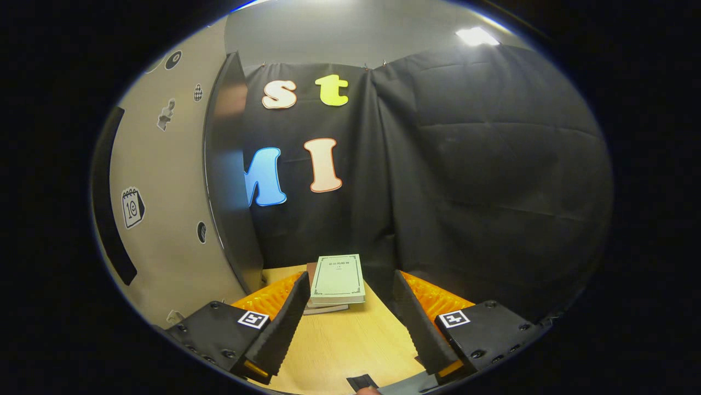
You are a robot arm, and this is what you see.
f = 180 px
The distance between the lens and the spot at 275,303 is 8.2 centimetres.
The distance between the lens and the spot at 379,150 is 81.4 centimetres.
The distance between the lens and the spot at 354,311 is 45.7 centimetres.
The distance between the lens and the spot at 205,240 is 20.1 centimetres.
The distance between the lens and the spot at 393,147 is 75.7 centimetres.
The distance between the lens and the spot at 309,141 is 74.7 centimetres.
